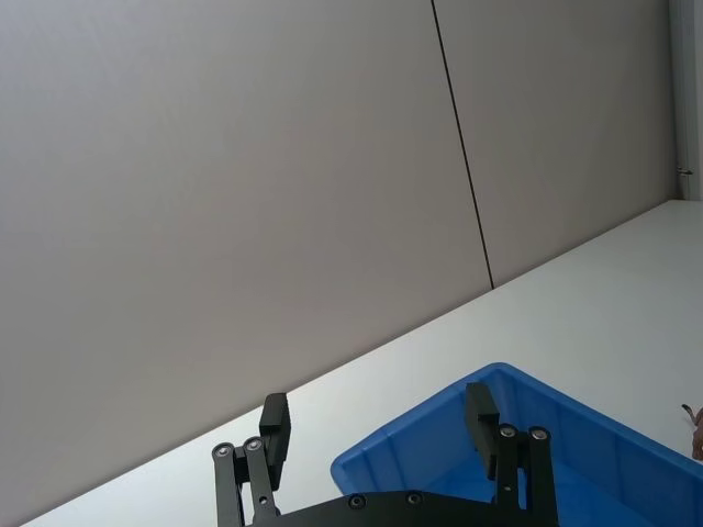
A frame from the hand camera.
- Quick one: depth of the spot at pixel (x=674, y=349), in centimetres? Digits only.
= 43.7
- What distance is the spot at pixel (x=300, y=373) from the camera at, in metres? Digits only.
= 0.580
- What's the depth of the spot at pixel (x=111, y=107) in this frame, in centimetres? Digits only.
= 44.4
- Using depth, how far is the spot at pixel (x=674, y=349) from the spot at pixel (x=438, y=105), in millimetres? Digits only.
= 401
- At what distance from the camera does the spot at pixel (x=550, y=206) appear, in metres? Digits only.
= 0.707
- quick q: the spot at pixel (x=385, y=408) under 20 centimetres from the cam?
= No.
